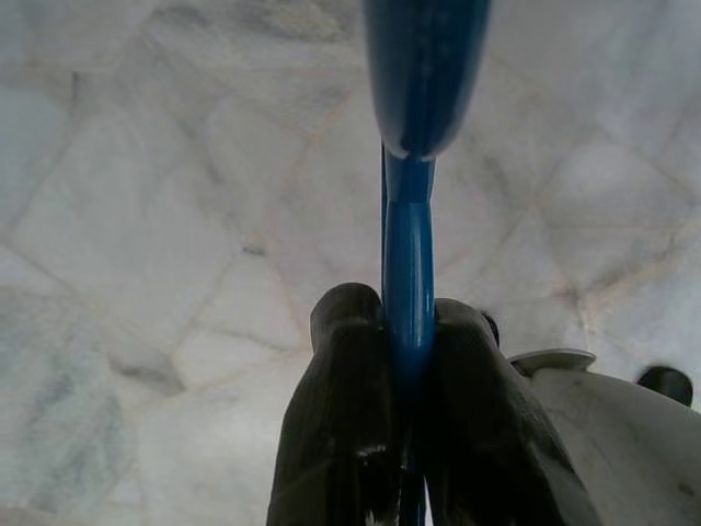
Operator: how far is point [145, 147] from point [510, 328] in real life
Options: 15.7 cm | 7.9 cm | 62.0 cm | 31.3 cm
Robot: 62.0 cm
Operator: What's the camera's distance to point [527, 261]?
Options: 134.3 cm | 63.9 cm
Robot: 63.9 cm
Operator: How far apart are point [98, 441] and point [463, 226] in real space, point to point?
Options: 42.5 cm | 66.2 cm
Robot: 66.2 cm
